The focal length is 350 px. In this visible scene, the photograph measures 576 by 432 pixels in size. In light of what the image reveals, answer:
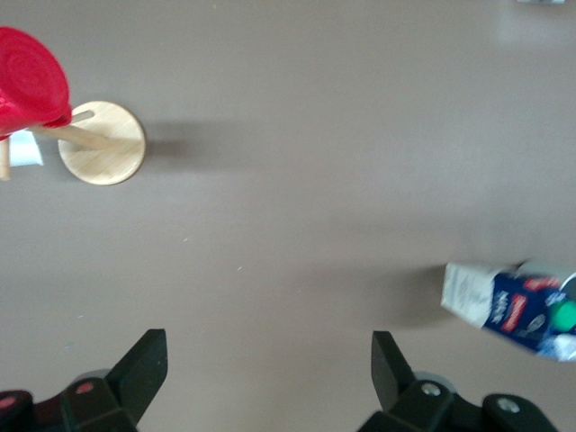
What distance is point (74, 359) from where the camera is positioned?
554 millimetres

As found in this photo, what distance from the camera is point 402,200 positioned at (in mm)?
569

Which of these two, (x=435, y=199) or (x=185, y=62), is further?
(x=435, y=199)

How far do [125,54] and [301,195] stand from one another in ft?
1.125

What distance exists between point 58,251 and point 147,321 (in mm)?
175

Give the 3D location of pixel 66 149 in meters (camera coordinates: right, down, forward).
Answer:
(-0.336, -0.105, 0.517)

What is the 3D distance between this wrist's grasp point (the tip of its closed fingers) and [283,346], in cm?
43.7

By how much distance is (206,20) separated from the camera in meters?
0.526

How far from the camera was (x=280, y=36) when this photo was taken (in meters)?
0.536

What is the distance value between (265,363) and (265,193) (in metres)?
0.281

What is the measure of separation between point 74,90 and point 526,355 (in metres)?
0.861

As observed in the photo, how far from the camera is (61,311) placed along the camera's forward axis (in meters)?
0.547

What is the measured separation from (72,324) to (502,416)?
2.036 feet

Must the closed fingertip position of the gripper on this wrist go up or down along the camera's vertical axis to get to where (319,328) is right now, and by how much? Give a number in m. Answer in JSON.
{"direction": "down", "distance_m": 0.118}

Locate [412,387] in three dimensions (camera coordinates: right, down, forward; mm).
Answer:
(38, 53, 109)

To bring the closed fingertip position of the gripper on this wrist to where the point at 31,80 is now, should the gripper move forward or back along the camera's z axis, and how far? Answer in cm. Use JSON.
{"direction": "forward", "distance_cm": 9.0}

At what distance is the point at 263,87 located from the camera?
54.0 centimetres

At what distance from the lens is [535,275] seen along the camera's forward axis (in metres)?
0.442

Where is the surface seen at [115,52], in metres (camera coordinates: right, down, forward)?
(-0.264, -0.252, 0.521)

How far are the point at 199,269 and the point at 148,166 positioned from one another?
7.09 inches

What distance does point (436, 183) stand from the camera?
22.47 inches

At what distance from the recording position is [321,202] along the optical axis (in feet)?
1.839

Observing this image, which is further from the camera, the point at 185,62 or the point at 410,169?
the point at 410,169

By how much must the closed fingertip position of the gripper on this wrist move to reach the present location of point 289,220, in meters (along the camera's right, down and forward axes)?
(0.008, -0.062, 0.395)
